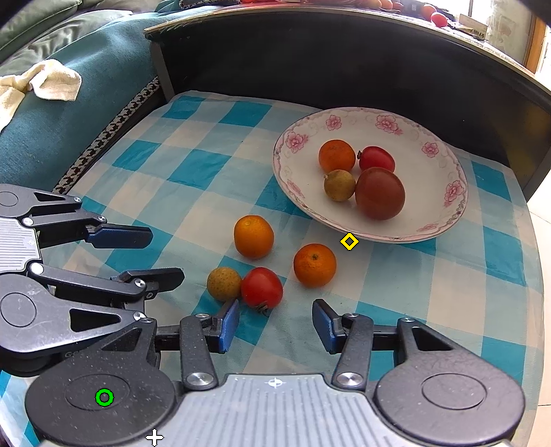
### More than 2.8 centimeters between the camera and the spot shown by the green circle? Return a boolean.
true

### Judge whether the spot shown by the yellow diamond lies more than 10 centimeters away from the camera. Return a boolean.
true

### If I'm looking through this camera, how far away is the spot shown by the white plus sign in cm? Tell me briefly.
It's 3.5 centimeters away.

